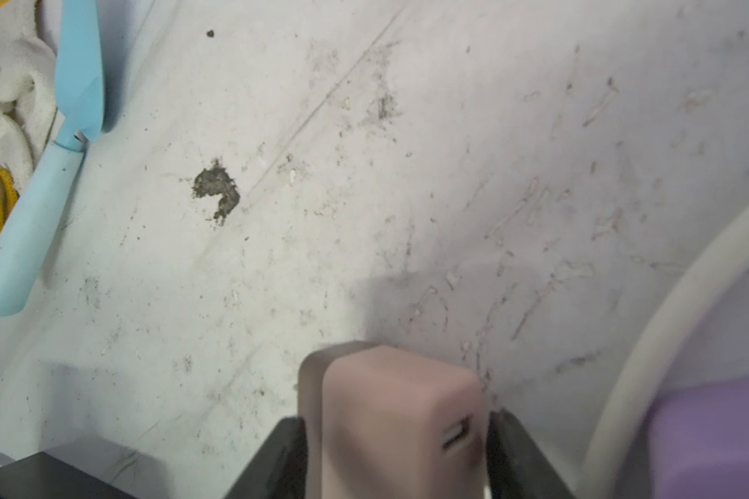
1. Report the depth value at the pink plug at (403,392).
86 mm.
2. Estimate how far the pink plug at (403,392) sits to the left or right of the gripper tips.
3 mm right.
